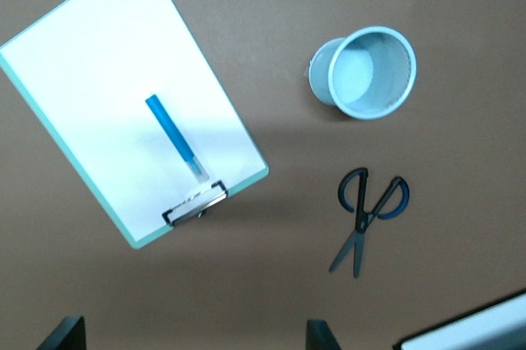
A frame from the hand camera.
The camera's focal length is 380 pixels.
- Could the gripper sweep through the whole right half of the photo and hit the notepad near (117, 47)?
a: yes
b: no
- b
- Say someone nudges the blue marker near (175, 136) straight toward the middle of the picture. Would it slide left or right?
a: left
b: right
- b
